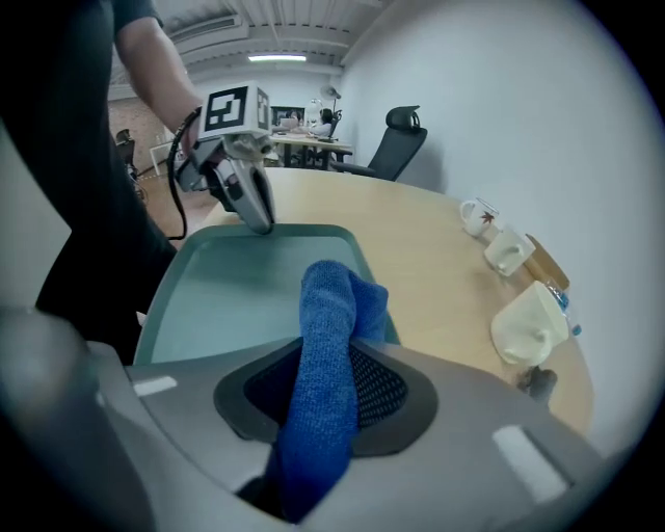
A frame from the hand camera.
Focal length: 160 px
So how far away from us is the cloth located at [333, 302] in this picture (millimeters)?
Approx. 108 mm
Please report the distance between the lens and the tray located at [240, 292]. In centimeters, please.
Approx. 15.6 cm
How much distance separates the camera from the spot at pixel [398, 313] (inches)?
Approx. 6.6 in
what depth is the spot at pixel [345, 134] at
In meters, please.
Approx. 2.148 m
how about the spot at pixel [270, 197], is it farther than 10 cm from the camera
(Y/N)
Y
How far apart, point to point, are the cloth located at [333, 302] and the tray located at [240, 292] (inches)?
Approx. 4.4 in
